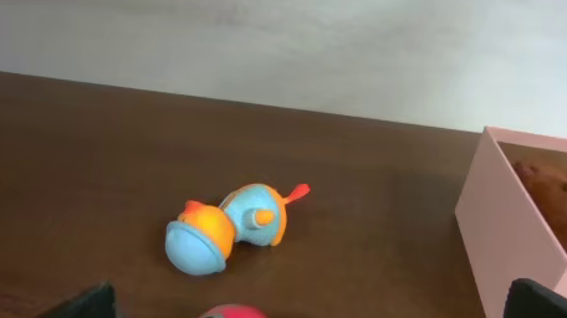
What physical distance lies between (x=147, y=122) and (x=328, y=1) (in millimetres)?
296

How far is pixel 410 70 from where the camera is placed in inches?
22.83

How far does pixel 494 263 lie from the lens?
31.8 cm

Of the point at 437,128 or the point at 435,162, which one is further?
the point at 437,128

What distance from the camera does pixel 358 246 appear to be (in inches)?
14.53

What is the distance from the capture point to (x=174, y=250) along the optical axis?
310mm

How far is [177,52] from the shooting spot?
620mm

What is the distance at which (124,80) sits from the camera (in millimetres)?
654

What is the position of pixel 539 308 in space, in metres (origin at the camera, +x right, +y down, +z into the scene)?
(0.052, 0.031, 0.078)

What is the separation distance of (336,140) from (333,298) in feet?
0.90

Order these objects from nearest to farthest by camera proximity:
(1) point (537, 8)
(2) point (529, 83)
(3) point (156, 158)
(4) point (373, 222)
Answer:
1. (4) point (373, 222)
2. (3) point (156, 158)
3. (1) point (537, 8)
4. (2) point (529, 83)

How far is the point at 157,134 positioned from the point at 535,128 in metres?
0.55

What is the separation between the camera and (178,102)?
0.62m

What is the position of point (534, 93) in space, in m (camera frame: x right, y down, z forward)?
(0.372, -0.097, 0.569)

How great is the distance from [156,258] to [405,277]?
0.21 metres

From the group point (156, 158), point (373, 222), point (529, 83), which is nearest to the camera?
point (373, 222)

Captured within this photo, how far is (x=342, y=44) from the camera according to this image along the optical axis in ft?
1.89

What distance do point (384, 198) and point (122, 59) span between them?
453 mm

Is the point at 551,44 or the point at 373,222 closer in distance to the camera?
the point at 373,222

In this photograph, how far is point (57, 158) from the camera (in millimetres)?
466

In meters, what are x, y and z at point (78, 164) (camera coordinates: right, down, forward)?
(-0.221, 0.006, 0.456)

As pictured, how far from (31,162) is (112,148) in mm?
81

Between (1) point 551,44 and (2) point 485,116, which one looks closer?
(1) point 551,44
